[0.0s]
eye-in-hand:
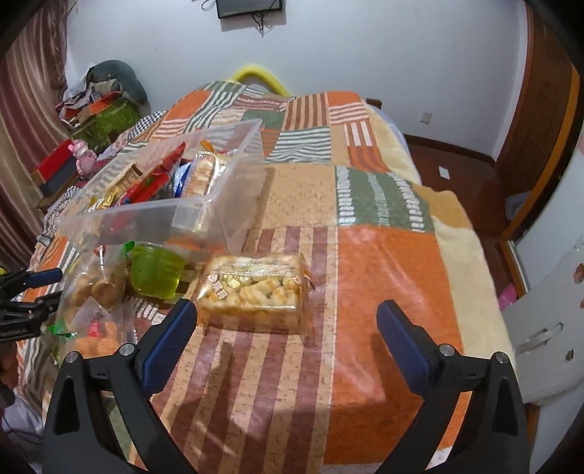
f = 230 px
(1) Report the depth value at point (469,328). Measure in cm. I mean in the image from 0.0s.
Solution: 12.4 centimeters.
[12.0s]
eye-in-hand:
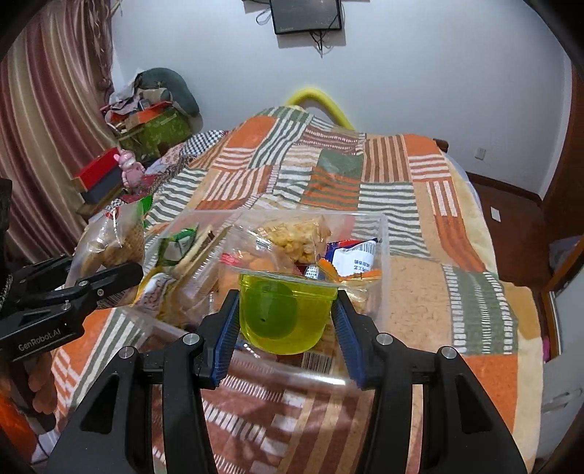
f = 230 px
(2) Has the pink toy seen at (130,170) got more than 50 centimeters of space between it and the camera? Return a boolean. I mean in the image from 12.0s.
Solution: True
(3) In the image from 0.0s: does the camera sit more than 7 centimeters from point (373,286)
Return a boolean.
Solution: True
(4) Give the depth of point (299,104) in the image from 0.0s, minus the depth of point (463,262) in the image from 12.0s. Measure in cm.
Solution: 34.6 centimeters.
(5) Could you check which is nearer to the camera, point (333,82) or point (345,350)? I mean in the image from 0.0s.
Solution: Point (345,350).
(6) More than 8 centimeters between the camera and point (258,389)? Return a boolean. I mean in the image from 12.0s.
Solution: True
